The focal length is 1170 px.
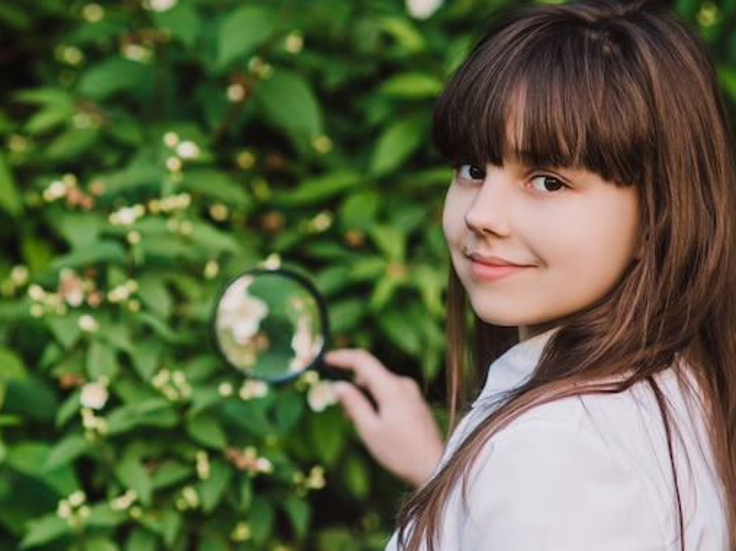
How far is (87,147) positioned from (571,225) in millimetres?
1322

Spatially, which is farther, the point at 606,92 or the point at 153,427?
the point at 153,427

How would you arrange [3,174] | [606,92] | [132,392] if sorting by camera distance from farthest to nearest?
1. [3,174]
2. [132,392]
3. [606,92]

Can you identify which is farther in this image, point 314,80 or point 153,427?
point 314,80

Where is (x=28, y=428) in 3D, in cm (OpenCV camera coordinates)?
(-68, 31, 232)

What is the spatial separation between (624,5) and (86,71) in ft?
4.55

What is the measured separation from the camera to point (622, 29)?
165 centimetres

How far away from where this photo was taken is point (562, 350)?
1661mm

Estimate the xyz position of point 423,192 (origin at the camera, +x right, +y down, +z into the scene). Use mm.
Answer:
(127, -193, 2696)

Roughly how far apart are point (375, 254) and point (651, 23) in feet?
3.45

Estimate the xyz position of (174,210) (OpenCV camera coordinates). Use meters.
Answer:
(-0.39, -0.13, 2.33)

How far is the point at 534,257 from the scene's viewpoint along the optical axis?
1.61 meters

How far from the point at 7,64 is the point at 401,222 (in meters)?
1.17

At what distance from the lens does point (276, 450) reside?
2346mm

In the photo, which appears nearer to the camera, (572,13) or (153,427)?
(572,13)

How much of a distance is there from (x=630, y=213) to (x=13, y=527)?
1.27 metres

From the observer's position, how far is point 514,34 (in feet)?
5.49

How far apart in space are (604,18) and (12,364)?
1.28 meters

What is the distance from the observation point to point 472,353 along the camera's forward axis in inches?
87.1

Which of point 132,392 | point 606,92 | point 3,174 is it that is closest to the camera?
point 606,92

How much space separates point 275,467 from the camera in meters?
2.29

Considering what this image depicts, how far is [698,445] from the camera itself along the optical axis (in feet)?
5.52

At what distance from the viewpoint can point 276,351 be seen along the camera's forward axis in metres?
2.23
